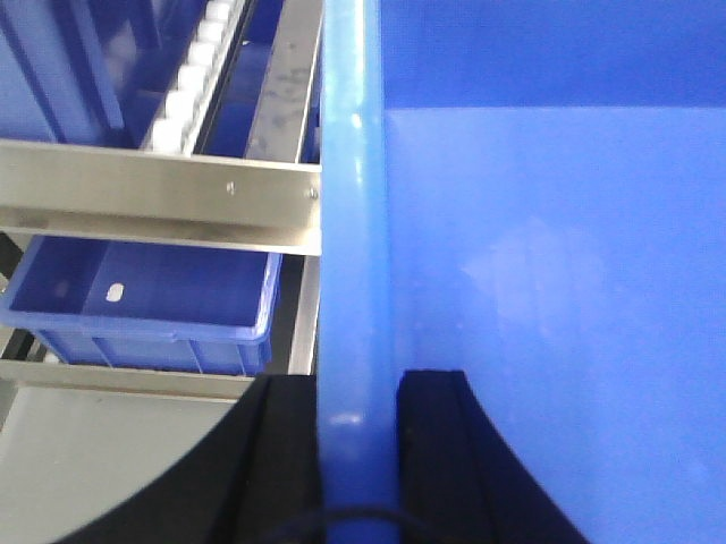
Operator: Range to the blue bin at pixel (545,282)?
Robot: 28.1 centimeters
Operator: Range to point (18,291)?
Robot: 77.0 centimeters
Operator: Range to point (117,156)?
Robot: 38.4 centimeters
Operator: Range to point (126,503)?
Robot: 7.1 centimeters
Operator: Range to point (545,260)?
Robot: 28.4 centimeters
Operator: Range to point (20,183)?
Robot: 40.2 centimeters
